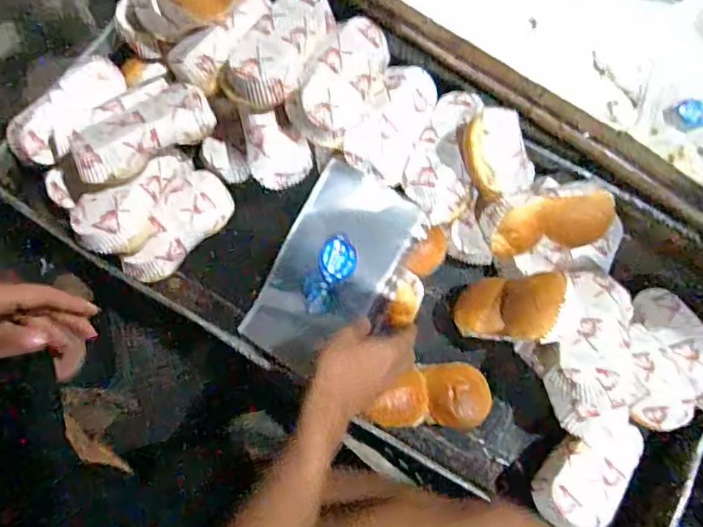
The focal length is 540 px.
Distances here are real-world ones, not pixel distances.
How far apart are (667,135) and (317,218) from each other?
1.252 ft

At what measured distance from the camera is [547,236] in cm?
59.6

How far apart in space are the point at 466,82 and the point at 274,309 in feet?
1.071

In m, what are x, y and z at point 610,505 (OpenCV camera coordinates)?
(0.248, 0.233, 0.517)

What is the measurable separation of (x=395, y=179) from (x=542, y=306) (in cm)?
19.7

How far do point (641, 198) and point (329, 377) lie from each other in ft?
1.385

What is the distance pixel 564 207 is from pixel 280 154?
29.6 centimetres

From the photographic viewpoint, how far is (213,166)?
0.625m

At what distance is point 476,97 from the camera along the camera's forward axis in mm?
591

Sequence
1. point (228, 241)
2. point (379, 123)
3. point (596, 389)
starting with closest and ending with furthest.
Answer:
point (596, 389)
point (379, 123)
point (228, 241)

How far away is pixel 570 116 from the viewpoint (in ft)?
1.828

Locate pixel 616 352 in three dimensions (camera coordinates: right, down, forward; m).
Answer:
(0.249, 0.083, 0.508)

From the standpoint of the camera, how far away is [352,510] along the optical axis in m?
0.444

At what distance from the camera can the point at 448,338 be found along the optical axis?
2.058 ft

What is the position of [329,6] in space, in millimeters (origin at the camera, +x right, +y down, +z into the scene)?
(-24, -278, 578)

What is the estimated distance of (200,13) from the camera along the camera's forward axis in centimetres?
56.3

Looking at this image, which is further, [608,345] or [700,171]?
[700,171]

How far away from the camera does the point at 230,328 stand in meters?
0.586

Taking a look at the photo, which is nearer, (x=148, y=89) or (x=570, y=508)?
(x=570, y=508)

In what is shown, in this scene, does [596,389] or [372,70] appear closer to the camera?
[596,389]

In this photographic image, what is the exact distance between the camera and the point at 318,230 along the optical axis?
57.7 cm

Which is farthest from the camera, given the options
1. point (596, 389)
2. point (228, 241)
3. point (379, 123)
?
point (228, 241)

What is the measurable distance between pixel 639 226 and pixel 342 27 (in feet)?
1.388
